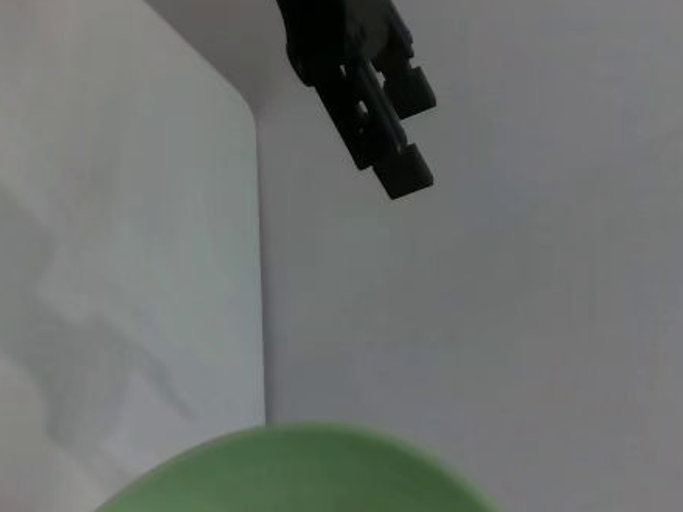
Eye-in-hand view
Tell me how far into the scene the spot at (176, 388) sits, measured from the camera. Use inches. Just the number.
23.3
Which of these two is further from the camera: the spot at (635, 497), the spot at (154, 292)?
spot at (154, 292)
What depth would a depth sensor at the camera report for the spot at (183, 5)? Use inches. Just the number.
43.4
Report the depth value at the spot at (36, 194). Use inches. Just the number.
22.0
Please verify whether the lens is less than 50 inches from the spot at (429, 357). (Y/N)
Y
What's the 3D distance the spot at (544, 155) to the spot at (429, 357)? Use inches. Just the number.
6.3
In this picture, how far from the camera is the spot at (544, 155)? Use inches. Just the number.
25.3
